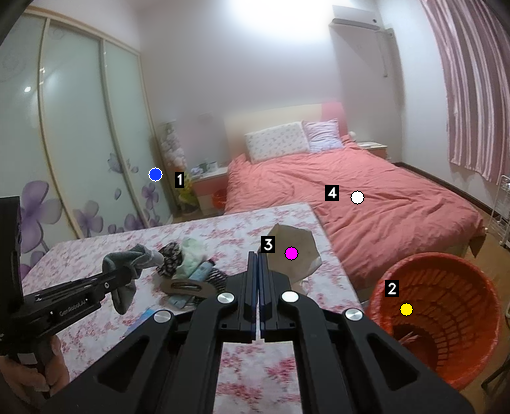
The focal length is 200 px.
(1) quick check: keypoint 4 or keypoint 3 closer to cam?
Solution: Keypoint 3 is nearer.
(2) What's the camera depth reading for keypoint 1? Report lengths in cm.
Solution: Its depth is about 209.6 centimetres.
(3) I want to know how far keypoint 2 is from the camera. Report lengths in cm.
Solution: I'd estimate 32.3 centimetres.
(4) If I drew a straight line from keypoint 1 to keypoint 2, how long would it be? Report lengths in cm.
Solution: Somewhere around 238.0 centimetres.
